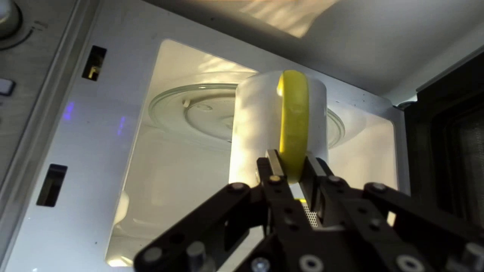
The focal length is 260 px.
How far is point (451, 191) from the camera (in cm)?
24.9
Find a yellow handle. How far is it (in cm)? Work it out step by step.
Pixel: (293, 89)
Edges: (292, 70), (294, 182)
Size in the image = √((294 - 292)² + (182 - 70)²) = 112 px
Real size ≈ 7.2 cm
Depth = focal length × real size / size in the image = 260 × 7.2 / 112 = 16.7 cm
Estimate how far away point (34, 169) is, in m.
0.15
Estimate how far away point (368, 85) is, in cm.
31.8
